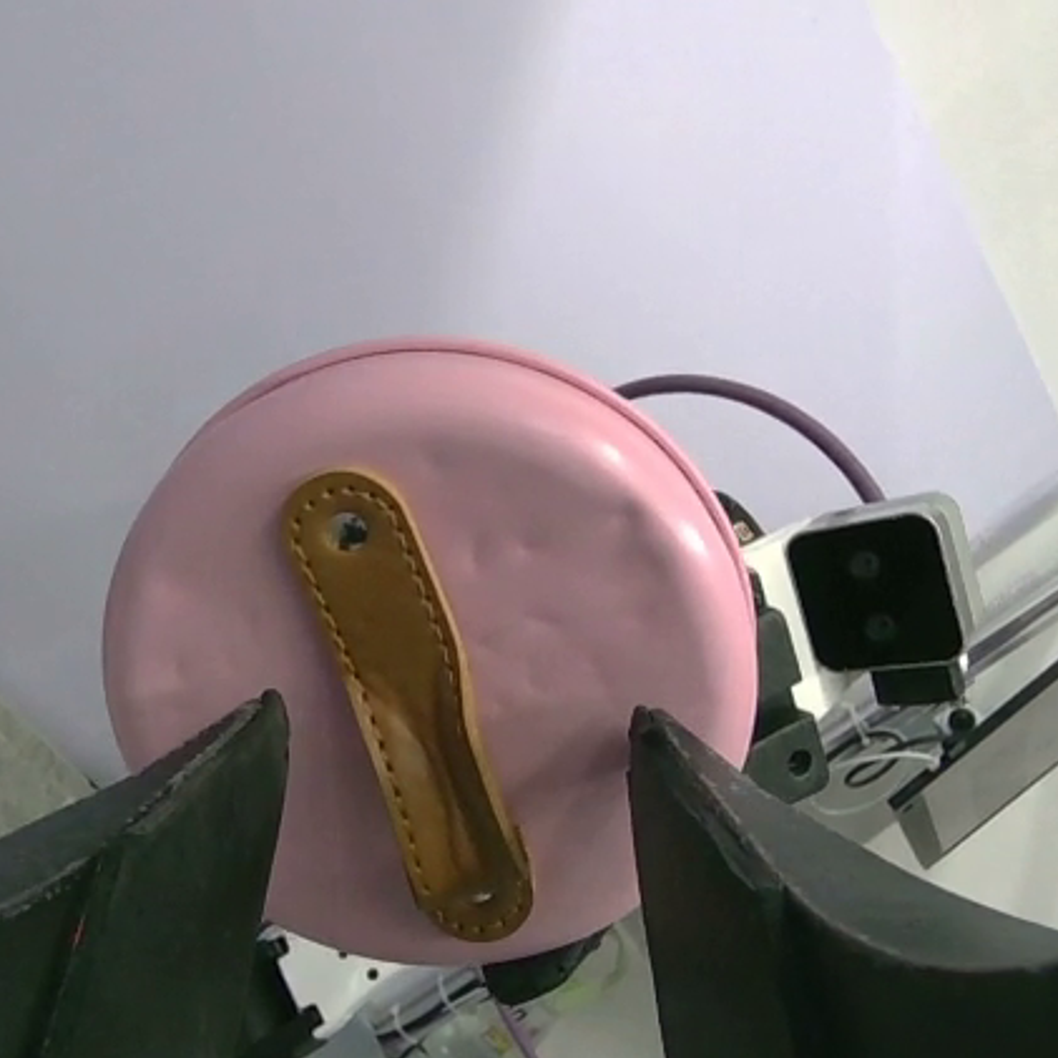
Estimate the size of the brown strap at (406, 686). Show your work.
Actual span ~ 7.9 cm
Endpoints: (330, 474), (497, 935)
Span in the image = sqrt((497 - 330)**2 + (935 - 474)**2) = 490 px
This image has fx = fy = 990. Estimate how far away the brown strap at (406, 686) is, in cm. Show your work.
Depth = focal length * actual span / span in the image = 990 * 7.9 / 490 = 16.0 cm
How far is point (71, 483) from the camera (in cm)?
78.9
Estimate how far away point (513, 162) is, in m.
0.750
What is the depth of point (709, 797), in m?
0.105
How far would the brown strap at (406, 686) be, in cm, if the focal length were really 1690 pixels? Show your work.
Depth = focal length * actual span / span in the image = 1690 * 7.9 / 490 = 27.2 cm
